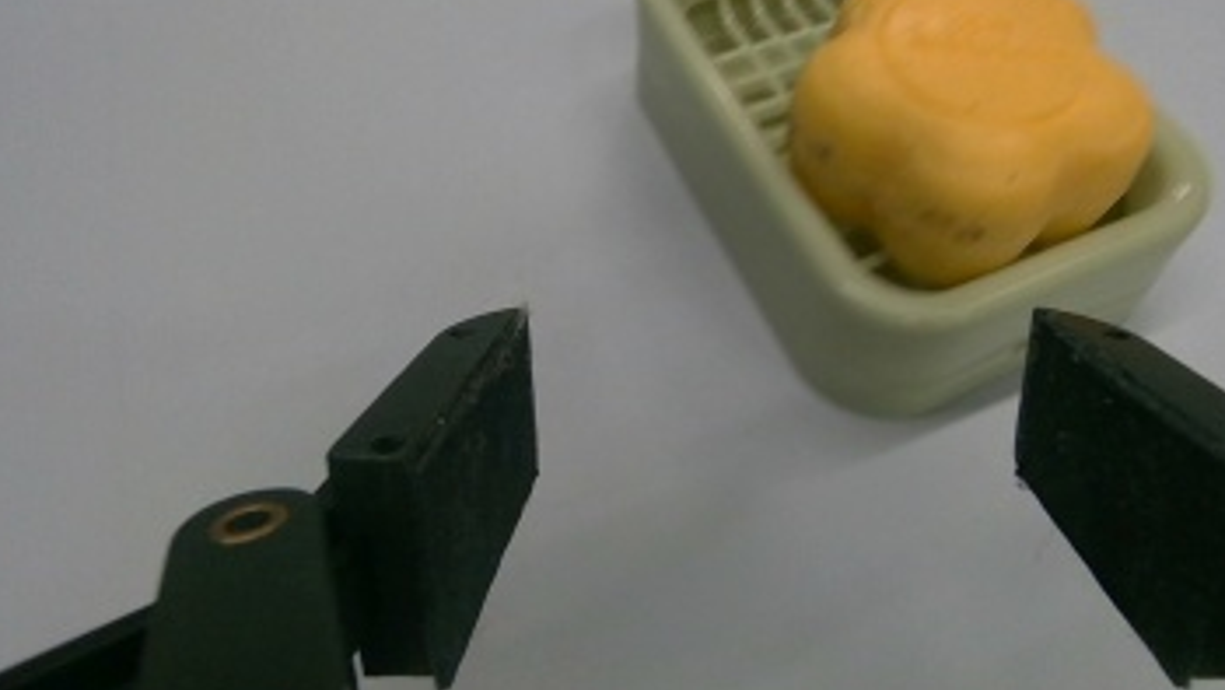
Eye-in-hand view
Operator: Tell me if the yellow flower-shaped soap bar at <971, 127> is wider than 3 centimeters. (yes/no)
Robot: yes
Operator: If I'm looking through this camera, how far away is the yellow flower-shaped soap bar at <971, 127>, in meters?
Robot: 0.127 meters
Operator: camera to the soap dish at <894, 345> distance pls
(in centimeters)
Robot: 13.5 centimeters
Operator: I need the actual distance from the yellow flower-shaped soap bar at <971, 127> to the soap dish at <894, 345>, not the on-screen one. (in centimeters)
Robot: 3.9 centimeters
